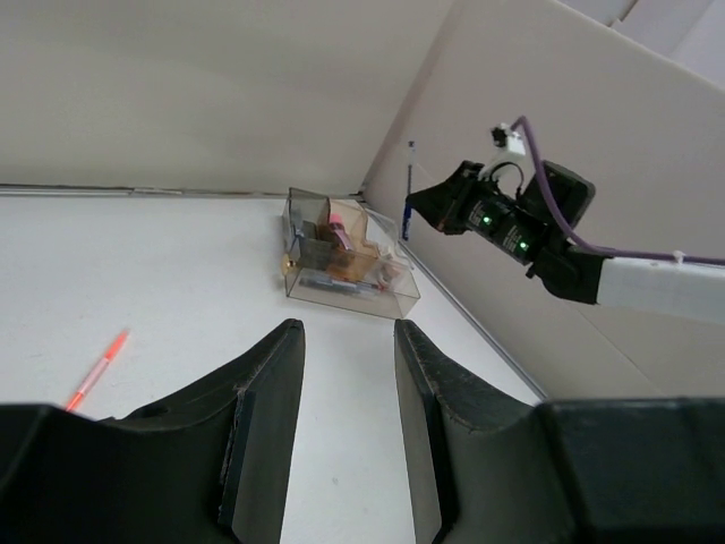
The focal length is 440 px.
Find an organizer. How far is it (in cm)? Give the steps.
Position in the image: (354, 266)
Opposite edges: (284, 241), (411, 267)
Size in pixels = sqrt((411 - 284)^2 + (267 - 241)^2) = 130 px
True size: about 23.5 cm
Distance = focal length * true size / size in pixels = 440 * 23.5 / 130 = 79.5 cm
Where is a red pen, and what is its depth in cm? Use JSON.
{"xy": [111, 351], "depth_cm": 49.5}
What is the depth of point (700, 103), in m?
0.653
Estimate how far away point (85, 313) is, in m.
0.518
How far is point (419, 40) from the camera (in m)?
0.906
